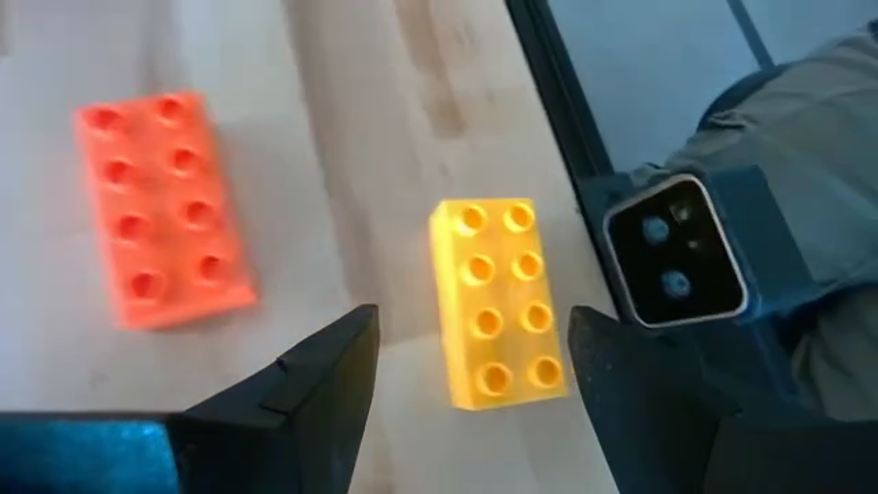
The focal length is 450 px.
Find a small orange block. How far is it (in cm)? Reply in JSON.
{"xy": [169, 238], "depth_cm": 11.8}
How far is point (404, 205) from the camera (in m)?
0.157
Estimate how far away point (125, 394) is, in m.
0.123
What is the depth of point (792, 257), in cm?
12.3
